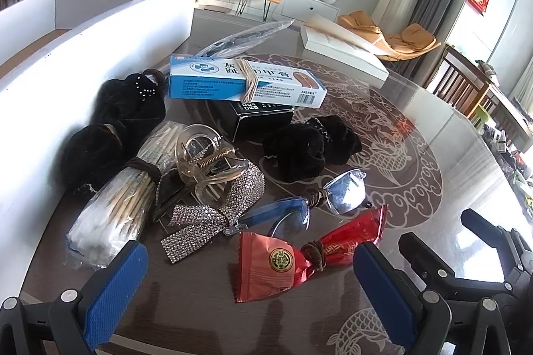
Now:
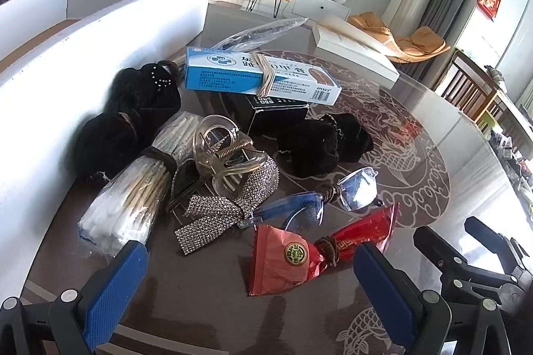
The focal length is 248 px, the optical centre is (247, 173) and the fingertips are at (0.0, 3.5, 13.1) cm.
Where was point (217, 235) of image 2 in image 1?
[203, 243]
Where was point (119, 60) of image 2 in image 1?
[104, 71]
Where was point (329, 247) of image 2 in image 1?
[316, 252]
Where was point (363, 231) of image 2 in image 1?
[351, 234]
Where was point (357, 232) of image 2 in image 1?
[344, 235]
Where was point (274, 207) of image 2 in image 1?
[260, 213]
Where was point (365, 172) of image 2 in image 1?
[353, 174]
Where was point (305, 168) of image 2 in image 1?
[291, 172]
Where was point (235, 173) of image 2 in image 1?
[218, 181]
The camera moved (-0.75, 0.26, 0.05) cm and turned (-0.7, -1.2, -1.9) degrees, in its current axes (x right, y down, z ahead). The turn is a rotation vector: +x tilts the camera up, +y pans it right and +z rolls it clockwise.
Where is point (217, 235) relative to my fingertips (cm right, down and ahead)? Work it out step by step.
Match in image 1: (203, 243)
Lens distortion: too large to triangulate
Depth: about 15.2 cm
Right of the camera = (x - centre x) * depth / focal length = (217 - 247) * 15.2 / 248 = -1.8 cm
Down from the camera = (y - centre y) * depth / focal length = (235 - 173) * 15.2 / 248 = 3.8 cm
From the fingertips = (right, down, depth) - fingertips = (-1.8, 3.8, 15.2) - (0.0, 3.5, 13.1) = (-1.8, 0.3, 2.1) cm
Between the fingers? no
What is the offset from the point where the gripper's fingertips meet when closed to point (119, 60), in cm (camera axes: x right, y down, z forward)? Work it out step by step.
Match in image 1: (104, 71)
Lens distortion: too large to triangulate
Depth: about 16.5 cm
Right of the camera: about -10.3 cm
Down from the camera: about -9.1 cm
From the fingertips = (right, down, depth) - fingertips = (-10.3, -9.1, 16.5) - (0.0, 3.5, 13.1) = (-10.3, -12.6, 3.4) cm
Between the fingers? no
